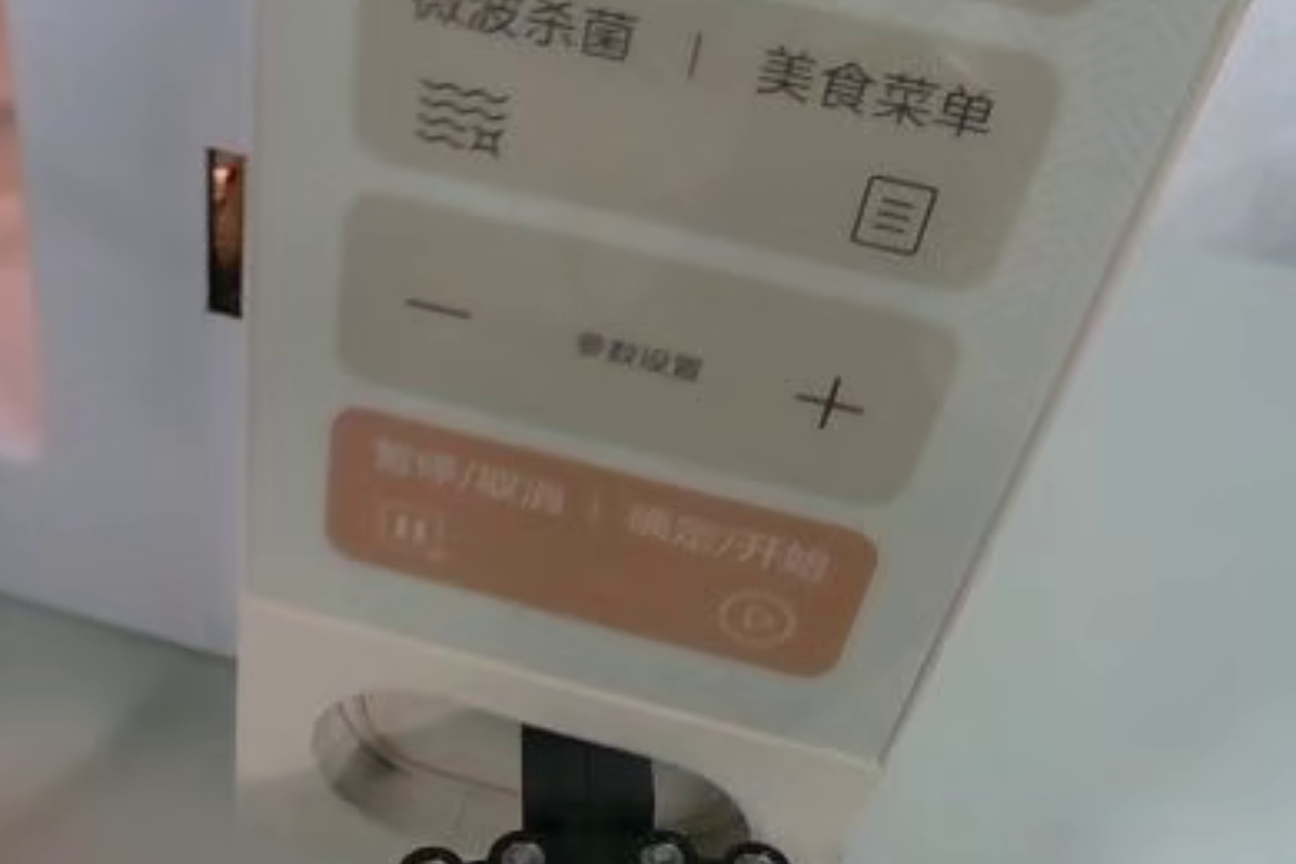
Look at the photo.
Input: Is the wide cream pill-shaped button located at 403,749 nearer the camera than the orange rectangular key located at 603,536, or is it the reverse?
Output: The orange rectangular key.
